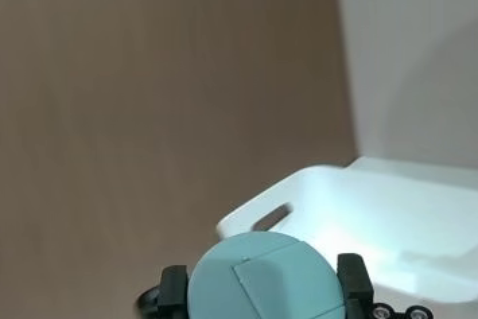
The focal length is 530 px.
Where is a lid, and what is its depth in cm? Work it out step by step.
Position in the image: (264, 295)
Edge pixels: (190, 317), (342, 304)
Size in pixels = sqrt((342 - 190)**2 + (317 - 304)**2) = 153 px
Actual size ~ 4.7 cm
Depth = focal length * actual size / size in pixels = 530 * 4.7 / 153 = 16.3 cm
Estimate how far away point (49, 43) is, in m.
0.531
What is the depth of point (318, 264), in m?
0.172
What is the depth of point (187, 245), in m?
0.688
